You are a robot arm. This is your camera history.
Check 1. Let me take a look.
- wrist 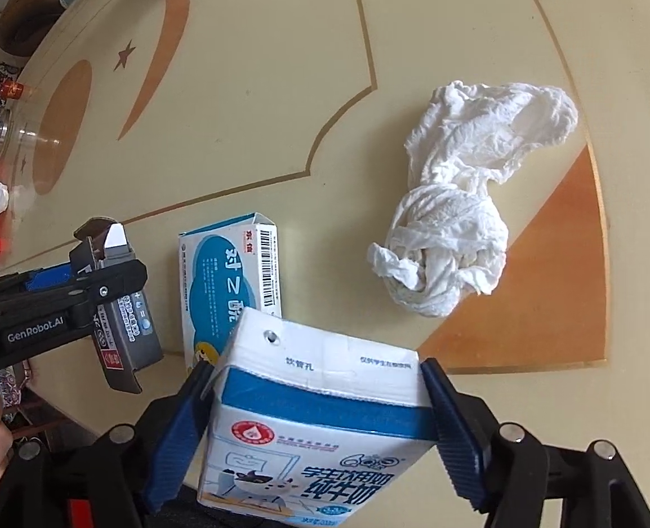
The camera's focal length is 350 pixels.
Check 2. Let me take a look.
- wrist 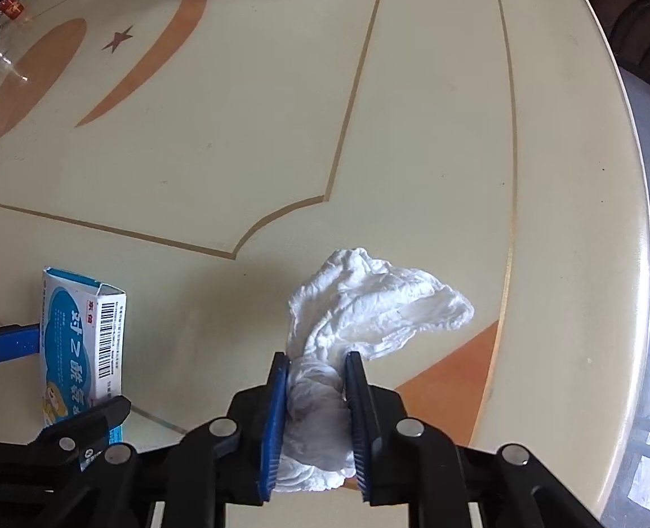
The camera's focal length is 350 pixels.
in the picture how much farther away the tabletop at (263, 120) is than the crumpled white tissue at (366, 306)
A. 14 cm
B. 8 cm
B
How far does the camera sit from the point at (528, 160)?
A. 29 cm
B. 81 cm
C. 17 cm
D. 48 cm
C
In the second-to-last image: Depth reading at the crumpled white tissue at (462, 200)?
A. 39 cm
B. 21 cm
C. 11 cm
C
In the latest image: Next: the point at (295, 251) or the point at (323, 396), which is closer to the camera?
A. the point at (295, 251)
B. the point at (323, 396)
B
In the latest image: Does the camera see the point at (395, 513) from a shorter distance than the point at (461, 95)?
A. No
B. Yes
B
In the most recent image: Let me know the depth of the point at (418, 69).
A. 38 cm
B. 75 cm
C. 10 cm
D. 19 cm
D
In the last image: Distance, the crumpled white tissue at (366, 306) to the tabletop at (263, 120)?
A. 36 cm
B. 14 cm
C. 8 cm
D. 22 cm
B
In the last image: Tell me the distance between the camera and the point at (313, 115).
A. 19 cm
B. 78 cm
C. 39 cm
A
